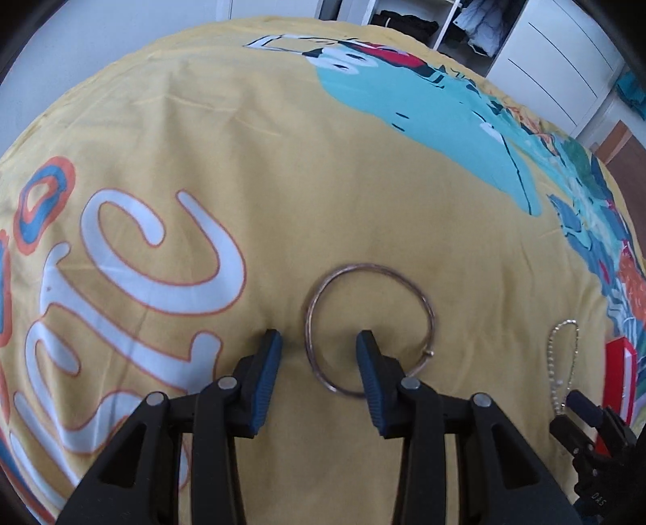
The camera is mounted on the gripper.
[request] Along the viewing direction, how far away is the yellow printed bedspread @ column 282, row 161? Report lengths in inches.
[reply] It's roughly 5.4 inches from the lens.
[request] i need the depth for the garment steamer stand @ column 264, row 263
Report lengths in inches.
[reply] This photo doesn't show any garment steamer stand.
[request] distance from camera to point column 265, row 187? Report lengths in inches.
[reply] It's about 5.0 inches away.
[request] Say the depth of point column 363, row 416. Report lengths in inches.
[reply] It's about 3.7 inches away.
